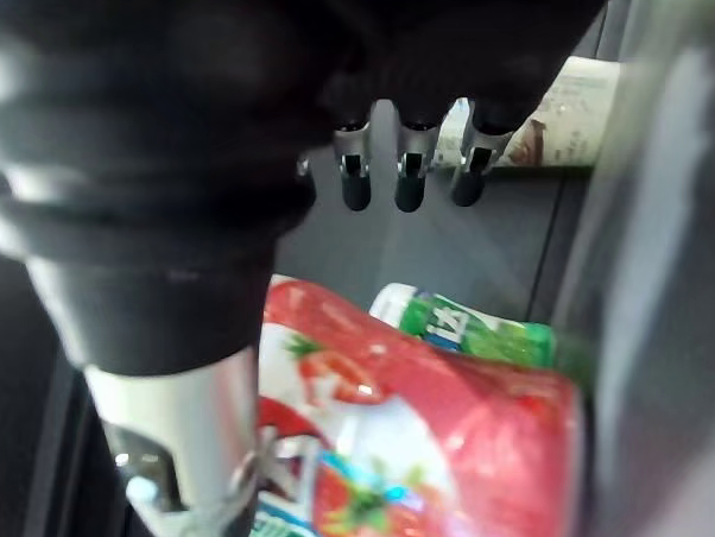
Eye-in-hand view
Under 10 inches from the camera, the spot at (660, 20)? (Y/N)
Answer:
Y.
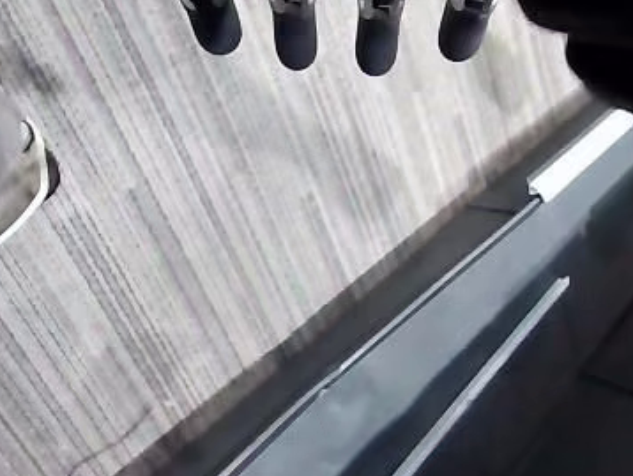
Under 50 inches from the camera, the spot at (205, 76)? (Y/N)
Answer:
Y.
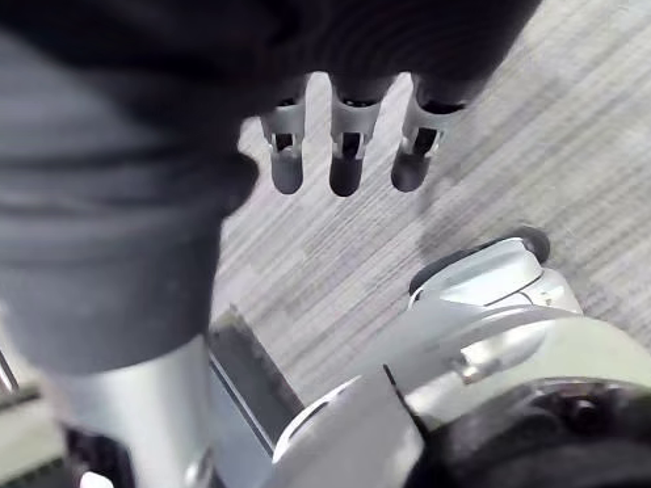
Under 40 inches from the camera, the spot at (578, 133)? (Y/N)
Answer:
Y.
